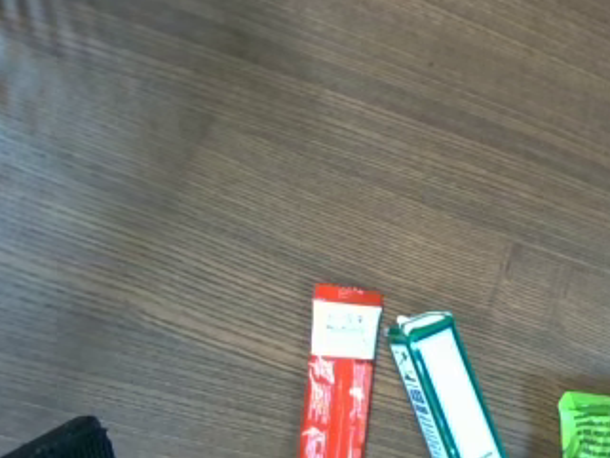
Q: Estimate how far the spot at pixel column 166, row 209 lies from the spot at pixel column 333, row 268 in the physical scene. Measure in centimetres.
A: 8 cm
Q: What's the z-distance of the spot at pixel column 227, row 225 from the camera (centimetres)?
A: 30 cm
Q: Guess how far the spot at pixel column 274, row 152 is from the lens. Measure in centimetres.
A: 31 cm
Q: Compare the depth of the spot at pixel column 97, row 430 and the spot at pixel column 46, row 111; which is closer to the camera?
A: the spot at pixel column 97, row 430
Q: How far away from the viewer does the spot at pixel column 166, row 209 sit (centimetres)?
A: 30 cm
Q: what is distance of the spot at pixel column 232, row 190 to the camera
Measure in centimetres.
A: 30 cm
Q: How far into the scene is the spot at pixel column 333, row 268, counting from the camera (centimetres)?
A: 30 cm
